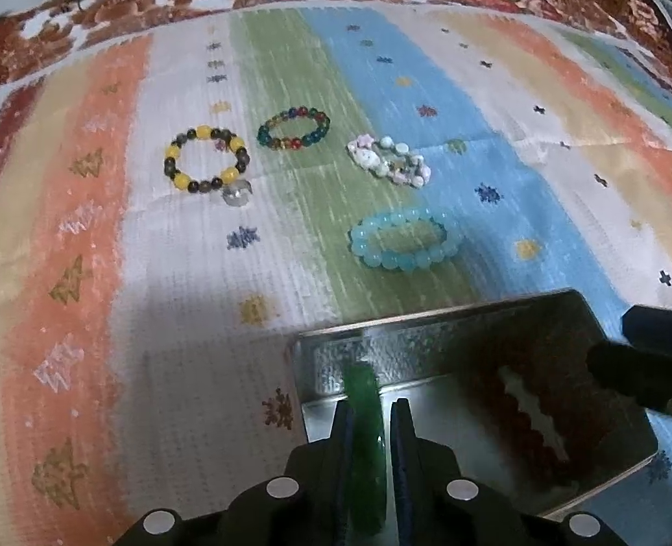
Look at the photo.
How far back is the surface at (475,283) relative to the metal tray near (494,314), as seen by the camera in cm? Return JSON. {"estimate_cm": 7.6}
Would you say the surface at (545,483) sits under 7 cm away from the camera? Return JSON. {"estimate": false}
What distance separates the metal tray near (494,314) from the surface at (436,419) in cm? Return JSON. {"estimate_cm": 6.1}
Say whether the surface at (490,51) is located less than 30 cm from the camera that shot this. Return JSON. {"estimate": false}
